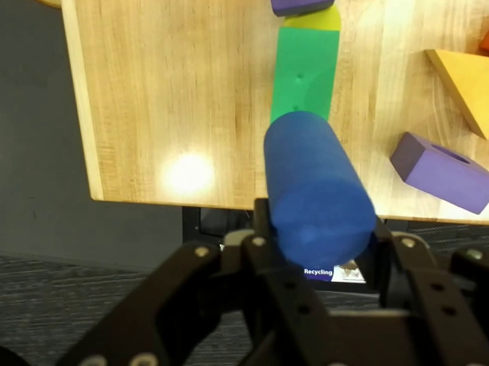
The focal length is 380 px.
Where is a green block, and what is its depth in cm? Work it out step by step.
Location: (303, 75)
Edges: (275, 74), (333, 79)
Size in the image = √((333 − 275)² + (79 − 74)²) = 58 px
Physical size ≈ 3.6 cm
Depth = focal length × physical size ÷ size in the image = 380 × 3.6 ÷ 58 = 23.6 cm
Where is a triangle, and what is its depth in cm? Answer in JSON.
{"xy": [476, 88], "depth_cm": 34.8}
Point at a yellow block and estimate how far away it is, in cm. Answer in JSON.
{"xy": [320, 22], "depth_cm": 24.8}
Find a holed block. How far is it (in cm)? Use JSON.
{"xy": [448, 174], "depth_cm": 34.0}
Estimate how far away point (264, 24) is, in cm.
40.5
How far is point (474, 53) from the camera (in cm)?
37.2
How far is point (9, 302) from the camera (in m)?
2.069
